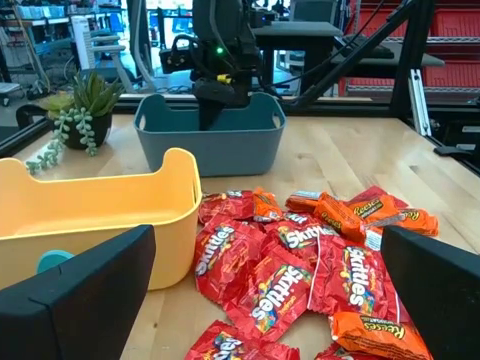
Query: Determine which of the teal bin seen at x=234, y=149 and the red candy packet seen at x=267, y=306 is closer to the gripper's fingertips and name it.
Result: the red candy packet
Query: To reach the red candy packet, does the yellow bin seen at x=7, y=216 need to go left or right, judging by the image?
Result: right
Query: To get to the teal bin seen at x=234, y=149, does the yellow bin seen at x=7, y=216 need to travel up or down in the frame?
Result: up
Query: Would 0.28m of travel straight ahead put the fingertips further forward than the yellow bin seen at x=7, y=216?
Result: yes
